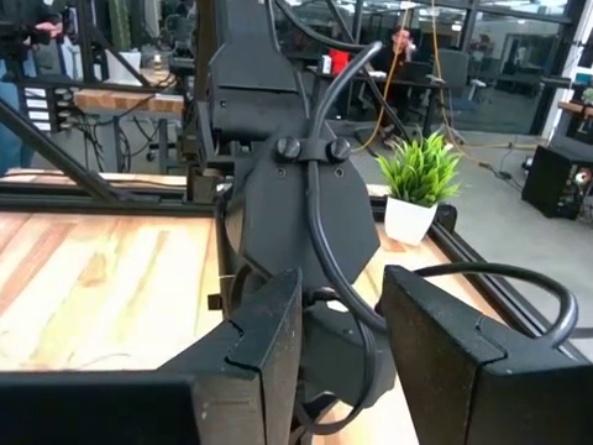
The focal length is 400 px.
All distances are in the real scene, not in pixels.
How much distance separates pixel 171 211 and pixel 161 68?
57.61 inches

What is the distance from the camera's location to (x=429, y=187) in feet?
1.898

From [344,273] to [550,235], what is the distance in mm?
3169

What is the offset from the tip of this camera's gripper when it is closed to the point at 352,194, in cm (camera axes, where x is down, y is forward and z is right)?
(-3.1, 8.3, 1.1)

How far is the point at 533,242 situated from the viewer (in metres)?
2.626

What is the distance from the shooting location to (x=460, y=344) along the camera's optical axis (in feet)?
0.209

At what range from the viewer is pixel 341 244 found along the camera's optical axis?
185mm

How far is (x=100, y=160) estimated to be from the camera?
5.485ft

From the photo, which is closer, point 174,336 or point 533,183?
point 174,336

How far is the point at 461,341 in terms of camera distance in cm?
6.4

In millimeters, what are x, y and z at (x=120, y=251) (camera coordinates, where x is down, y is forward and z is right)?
(38, 535, -230)

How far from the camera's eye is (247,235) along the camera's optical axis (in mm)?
174

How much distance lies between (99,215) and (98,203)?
0.019 meters

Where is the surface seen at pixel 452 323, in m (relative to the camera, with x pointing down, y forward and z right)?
(0.018, 0.071, 0.028)

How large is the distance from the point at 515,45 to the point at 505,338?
5476mm

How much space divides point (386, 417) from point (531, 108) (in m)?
5.534

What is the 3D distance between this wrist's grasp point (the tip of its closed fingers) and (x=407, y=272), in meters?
0.016

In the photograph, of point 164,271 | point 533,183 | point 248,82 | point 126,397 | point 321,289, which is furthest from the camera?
point 533,183

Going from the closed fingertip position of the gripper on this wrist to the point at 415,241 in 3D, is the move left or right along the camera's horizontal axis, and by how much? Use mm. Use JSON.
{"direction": "right", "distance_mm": 170}

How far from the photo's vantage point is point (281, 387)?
0.074 m

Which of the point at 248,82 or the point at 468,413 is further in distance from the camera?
the point at 248,82

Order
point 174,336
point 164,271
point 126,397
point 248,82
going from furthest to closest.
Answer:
point 164,271, point 174,336, point 248,82, point 126,397

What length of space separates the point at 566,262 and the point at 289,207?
2810 millimetres

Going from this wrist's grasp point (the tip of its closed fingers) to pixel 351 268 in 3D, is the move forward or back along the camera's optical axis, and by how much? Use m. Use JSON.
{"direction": "forward", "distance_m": 0.075}

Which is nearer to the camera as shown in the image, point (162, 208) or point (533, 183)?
point (162, 208)

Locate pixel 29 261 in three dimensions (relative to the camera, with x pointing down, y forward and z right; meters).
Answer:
(0.047, 0.497, -0.323)

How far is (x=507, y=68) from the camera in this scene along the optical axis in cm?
457.7
